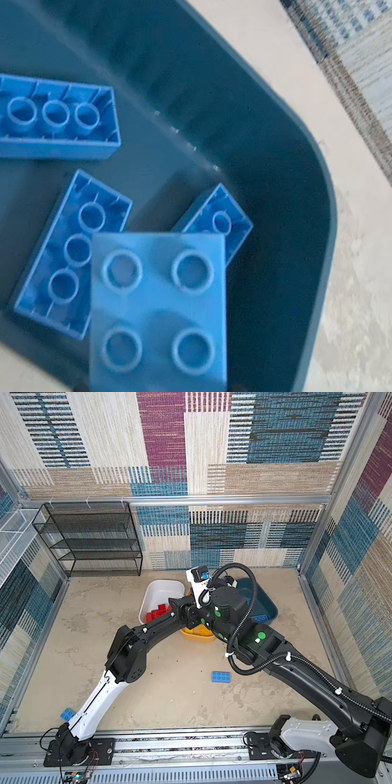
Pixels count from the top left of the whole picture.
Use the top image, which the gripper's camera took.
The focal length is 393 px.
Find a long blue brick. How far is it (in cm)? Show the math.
Pixel: (157, 344)
Opposite edges: (89, 374), (226, 374)
Apparent size = 226 - 89 = 137 px
True size: about 3.1 cm
Distance from the camera = focal length * true size / apparent size = 393 * 3.1 / 137 = 8.9 cm
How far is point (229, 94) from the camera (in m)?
0.221
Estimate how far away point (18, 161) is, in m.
0.198
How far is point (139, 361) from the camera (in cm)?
8.7
